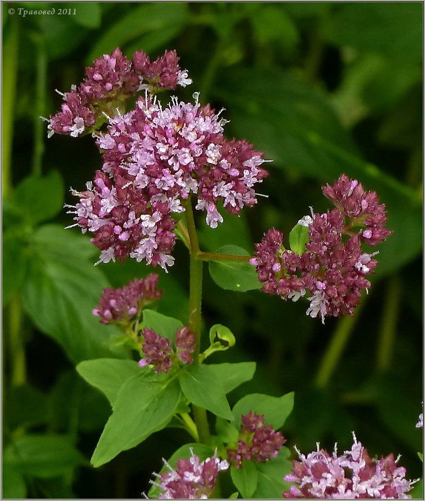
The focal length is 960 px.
(1) What's the distance from my viewpoint to the green stem located at (196, 315)?
A) 9 cm
B) 13 cm
C) 6 cm
D) 20 cm
Solution: D) 20 cm
(2) depth of the unopened bud cluster located at (327, 252)
A) 19 cm
B) 33 cm
Solution: A) 19 cm
(3) What's the camera depth reading for the green leaf located at (66, 295)?
A) 12 cm
B) 27 cm
Solution: B) 27 cm
(4) What depth does the camera see the spot at (105, 243) at?
A) 18 cm
B) 12 cm
Solution: A) 18 cm
(5) Checking: how far is the spot at (74, 32) from my camera right now?
A) 19 cm
B) 30 cm
Solution: B) 30 cm
(6) Estimate the real-world distance between the unopened bud cluster located at (327, 252) and the spot at (355, 218). [centimeters] A rough figure will do.
Solution: 1 cm
(7) How far back from the lens is the spot at (231, 154)?
A) 11 cm
B) 32 cm
C) 19 cm
D) 54 cm
Solution: C) 19 cm
(8) depth of the spot at (355, 218)
A) 32 cm
B) 19 cm
Solution: B) 19 cm
